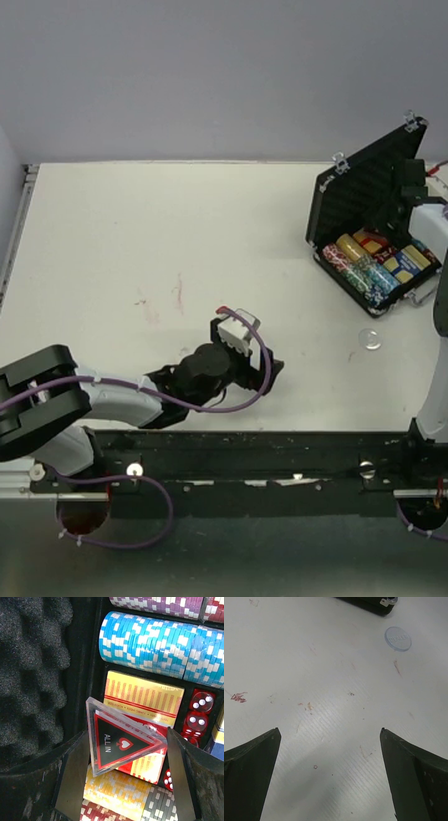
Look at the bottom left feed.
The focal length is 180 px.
Q1. depth from camera for the marker at (119, 745)
A1. 5.5 in

Q2. Compute the lateral displacement of the red-and-yellow deck at (142, 695) from the center of the fingertips.
A2. right by 0.4 in

Q3. how much to nudge the hand left or right for the marker at (119, 745)
A3. left by 0.3 in

Q4. How far past the fingertips, in the pointing direction, is the red-and-yellow deck at (142, 695)?
A4. 1.0 in

